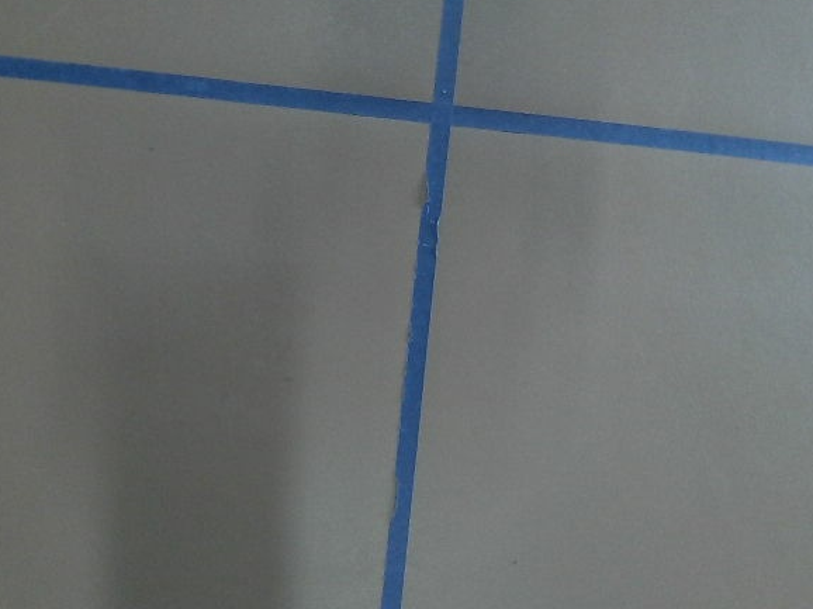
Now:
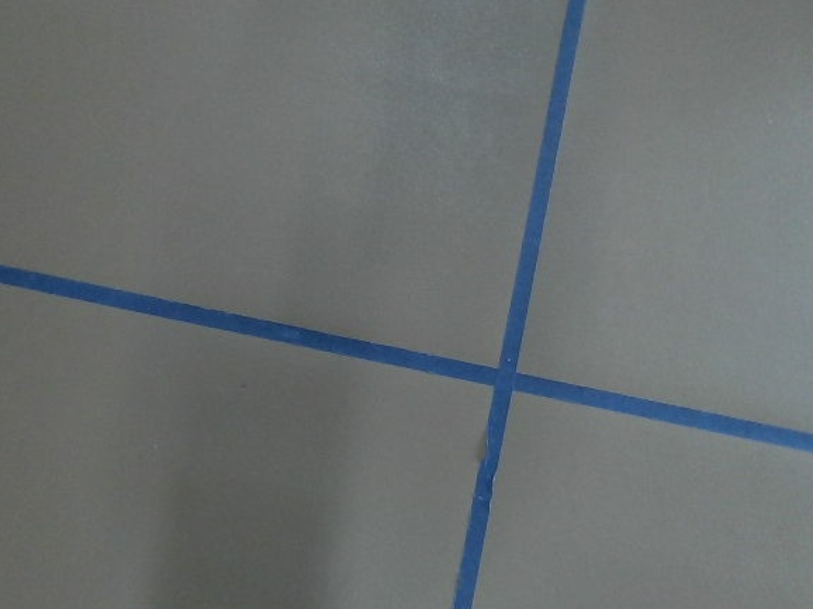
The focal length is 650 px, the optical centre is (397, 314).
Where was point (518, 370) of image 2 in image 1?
[455, 103]
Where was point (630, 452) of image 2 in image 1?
[585, 180]
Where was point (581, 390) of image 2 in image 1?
[527, 118]
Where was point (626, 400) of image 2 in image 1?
[577, 124]
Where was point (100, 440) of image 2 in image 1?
[2, 225]
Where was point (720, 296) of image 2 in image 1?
out of view
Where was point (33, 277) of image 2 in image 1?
out of view
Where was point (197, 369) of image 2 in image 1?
[96, 136]
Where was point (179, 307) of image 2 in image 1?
[65, 68]
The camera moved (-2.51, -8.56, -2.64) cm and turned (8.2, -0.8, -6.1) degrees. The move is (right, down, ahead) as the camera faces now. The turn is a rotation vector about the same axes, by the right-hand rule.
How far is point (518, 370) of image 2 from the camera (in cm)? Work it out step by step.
Match in image 1: (455, 103)
Lens distortion: small
With the camera's turn undone = (455, 103) rotated by (-8.2, 0.8, 6.1) degrees = (479, 209)
Parallax in y = 209 − 370 = -161 px
Pixels from centre = 209 − 314 = -105 px
Depth = (focal length × move down − pixels from centre × move ahead) / parallax = (650 × (-8.56) − (-105) × (-2.64)) / (-161) = (-5564 − 277.2) / (-161) = -5841.2 / (-161) = 36.3 cm
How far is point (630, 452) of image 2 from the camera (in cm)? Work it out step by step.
Match in image 1: (585, 180)
Lens distortion: small
With the camera's turn undone = (585, 180) rotated by (-8.2, 0.8, 6.1) degrees = (600, 295)
Parallax in y = 295 − 452 = -157 px
Pixels from centre = 295 − 314 = -19 px
Depth = (focal length × move down − pixels from centre × move ahead) / parallax = (650 × (-8.56) − (-19) × (-2.64)) / (-157) = (-5564 − 50.16) / (-157) = -5614.16 / (-157) = 35.8 cm
